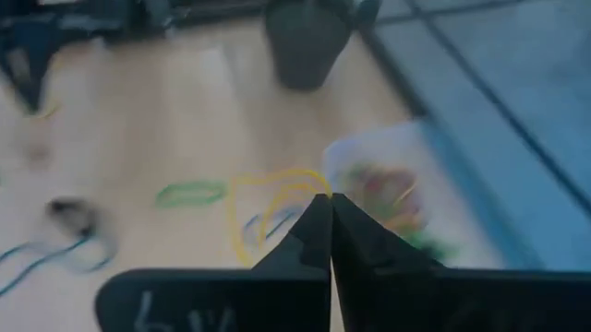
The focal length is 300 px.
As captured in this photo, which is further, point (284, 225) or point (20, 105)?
point (20, 105)

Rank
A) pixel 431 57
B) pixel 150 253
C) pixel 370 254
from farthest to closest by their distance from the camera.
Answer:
pixel 431 57, pixel 150 253, pixel 370 254

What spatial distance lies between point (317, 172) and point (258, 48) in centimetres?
24.3

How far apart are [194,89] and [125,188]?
0.169m

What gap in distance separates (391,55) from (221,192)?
36.9cm

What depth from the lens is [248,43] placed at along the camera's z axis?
49.2cm

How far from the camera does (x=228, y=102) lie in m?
0.426

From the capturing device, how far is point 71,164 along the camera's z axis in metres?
0.355

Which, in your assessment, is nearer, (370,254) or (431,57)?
(370,254)

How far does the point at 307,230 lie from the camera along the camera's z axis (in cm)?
7.9

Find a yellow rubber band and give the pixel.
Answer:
(268,211)

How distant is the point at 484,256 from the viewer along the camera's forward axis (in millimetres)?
347

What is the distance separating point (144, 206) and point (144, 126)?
0.113 metres

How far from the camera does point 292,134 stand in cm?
41.0

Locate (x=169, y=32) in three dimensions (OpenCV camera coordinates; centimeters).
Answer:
(-20.1, -21.3, 48.4)

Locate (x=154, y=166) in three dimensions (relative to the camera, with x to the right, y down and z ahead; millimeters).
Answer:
(-169, 4, 365)

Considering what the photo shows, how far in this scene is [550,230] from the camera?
37.1 centimetres

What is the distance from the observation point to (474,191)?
39.0cm

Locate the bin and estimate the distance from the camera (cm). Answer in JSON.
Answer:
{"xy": [388, 199], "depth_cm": 37.3}
